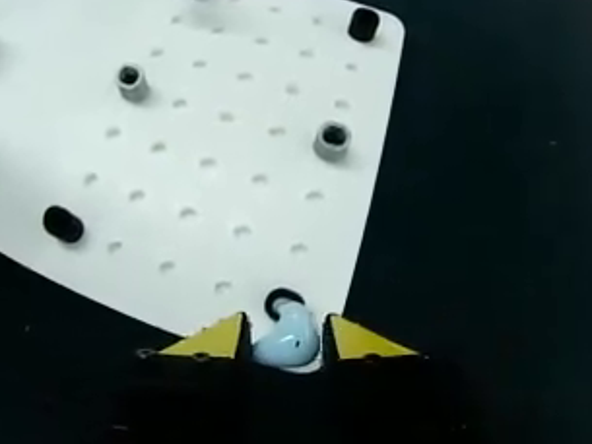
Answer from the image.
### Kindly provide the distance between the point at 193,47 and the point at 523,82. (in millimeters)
167

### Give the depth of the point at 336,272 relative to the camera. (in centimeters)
14.1

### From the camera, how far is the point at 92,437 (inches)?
4.8

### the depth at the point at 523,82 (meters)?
0.183

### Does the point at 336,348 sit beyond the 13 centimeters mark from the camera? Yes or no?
no

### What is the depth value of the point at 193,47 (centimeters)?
15.7

